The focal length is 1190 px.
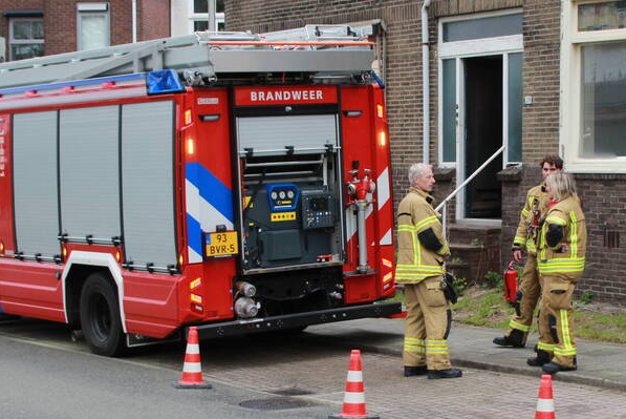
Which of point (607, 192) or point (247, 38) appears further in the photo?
point (607, 192)

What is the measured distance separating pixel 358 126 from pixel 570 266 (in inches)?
117

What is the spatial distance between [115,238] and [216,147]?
1.61 metres

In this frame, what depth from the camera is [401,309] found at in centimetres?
1265

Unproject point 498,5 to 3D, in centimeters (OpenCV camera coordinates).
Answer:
(246, -270, 1575)

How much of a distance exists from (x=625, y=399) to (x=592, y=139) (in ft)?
18.5

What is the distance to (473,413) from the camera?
931 cm

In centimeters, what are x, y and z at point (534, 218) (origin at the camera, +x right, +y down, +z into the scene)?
(219, 9, 1170)

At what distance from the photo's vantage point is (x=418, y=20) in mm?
16998

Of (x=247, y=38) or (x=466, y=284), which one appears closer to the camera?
(x=247, y=38)

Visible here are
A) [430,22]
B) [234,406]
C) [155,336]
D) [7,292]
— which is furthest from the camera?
[430,22]

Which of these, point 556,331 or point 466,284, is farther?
point 466,284

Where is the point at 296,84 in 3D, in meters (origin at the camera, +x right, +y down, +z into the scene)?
(-0.17, -1.26, 12.03)

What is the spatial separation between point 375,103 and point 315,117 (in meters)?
0.79

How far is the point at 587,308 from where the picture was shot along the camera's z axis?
1424cm

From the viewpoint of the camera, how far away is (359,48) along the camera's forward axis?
485 inches

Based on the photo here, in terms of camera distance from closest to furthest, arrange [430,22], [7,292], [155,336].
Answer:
[155,336] → [7,292] → [430,22]

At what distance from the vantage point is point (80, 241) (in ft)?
42.0

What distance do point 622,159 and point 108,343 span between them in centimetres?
637

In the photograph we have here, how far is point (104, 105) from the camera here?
484 inches

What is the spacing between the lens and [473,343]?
12635 millimetres

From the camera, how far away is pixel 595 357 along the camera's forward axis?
11.5 m

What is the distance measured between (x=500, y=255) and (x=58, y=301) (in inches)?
234
